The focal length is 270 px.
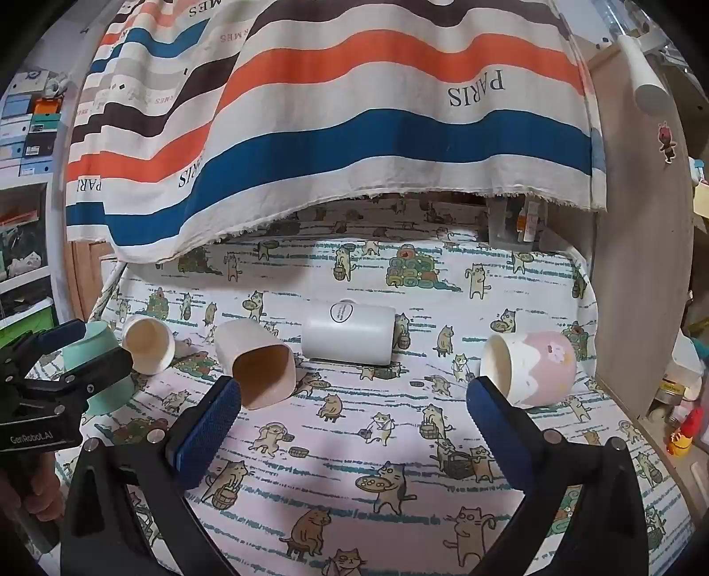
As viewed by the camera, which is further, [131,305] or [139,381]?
[131,305]

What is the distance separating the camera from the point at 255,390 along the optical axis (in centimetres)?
27.6

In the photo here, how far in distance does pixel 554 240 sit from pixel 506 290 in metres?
0.15

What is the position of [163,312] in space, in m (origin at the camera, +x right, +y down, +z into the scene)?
(-0.389, 0.026, 0.453)

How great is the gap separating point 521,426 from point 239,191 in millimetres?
344

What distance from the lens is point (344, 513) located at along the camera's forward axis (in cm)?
14.3

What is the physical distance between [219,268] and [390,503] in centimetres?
43.6

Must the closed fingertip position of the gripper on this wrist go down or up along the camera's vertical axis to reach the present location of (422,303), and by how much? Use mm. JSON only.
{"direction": "up", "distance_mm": 30}

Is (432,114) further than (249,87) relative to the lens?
Yes

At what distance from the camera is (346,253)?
0.39 meters

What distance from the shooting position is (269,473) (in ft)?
0.57

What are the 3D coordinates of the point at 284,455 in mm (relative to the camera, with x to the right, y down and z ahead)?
(-59, 131, 195)

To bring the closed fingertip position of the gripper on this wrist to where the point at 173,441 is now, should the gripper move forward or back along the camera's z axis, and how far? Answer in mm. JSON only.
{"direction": "back", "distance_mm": 69}

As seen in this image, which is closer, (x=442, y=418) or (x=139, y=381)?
(x=442, y=418)

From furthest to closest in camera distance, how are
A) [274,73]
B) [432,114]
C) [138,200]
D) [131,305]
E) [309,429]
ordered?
[131,305] > [138,200] > [432,114] > [274,73] > [309,429]

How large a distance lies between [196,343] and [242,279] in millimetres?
133

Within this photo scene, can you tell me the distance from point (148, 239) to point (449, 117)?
548 millimetres

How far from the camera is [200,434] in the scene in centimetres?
6.9

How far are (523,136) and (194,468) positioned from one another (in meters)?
0.41

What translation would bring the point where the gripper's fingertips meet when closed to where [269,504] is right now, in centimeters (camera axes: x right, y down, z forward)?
(-6.2, 10.9, 1.6)

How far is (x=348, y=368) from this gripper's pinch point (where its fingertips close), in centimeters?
22.0

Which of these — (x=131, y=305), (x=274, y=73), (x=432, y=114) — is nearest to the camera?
(x=274, y=73)

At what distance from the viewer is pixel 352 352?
324 millimetres

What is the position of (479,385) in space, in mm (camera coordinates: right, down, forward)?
(49, 34, 96)

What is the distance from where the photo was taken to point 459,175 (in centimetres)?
36.1

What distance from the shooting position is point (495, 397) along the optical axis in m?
0.09

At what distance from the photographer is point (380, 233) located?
447 mm
